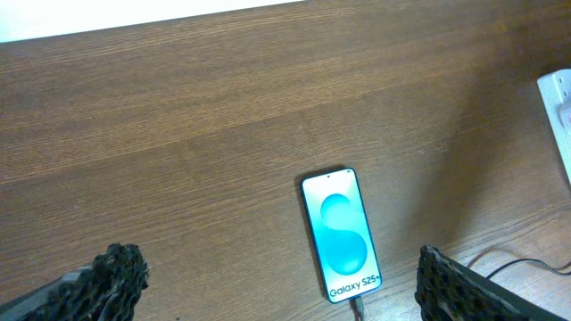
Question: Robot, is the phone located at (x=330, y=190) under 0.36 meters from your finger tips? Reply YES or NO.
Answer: YES

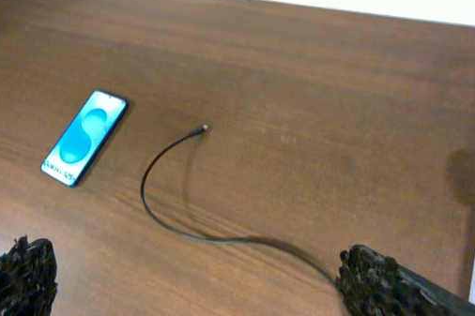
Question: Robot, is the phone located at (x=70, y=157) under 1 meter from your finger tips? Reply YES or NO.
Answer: YES

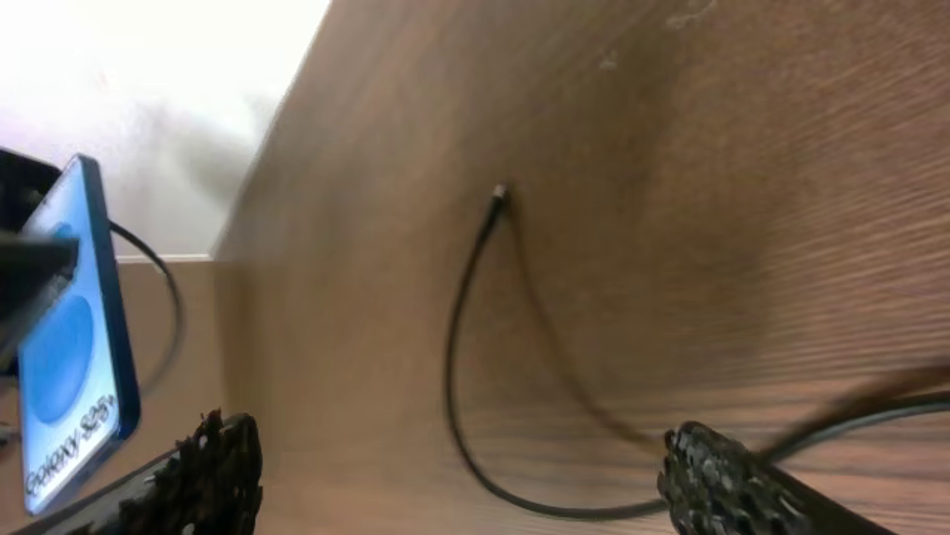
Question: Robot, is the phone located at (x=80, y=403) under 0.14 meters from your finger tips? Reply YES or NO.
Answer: NO

